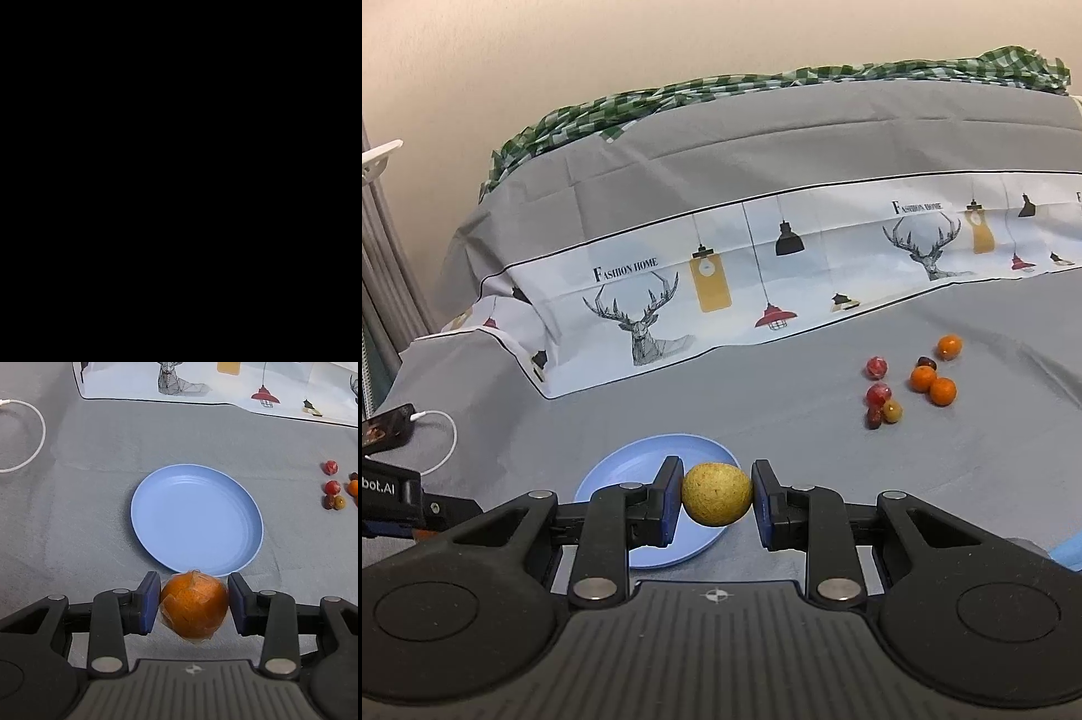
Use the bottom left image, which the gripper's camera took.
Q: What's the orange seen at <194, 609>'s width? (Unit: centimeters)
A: 3 cm.
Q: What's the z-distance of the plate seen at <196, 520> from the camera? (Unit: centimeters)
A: 45 cm.
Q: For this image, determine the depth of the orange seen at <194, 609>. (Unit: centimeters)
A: 12 cm.
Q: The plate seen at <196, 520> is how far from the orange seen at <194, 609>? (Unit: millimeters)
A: 327 mm.
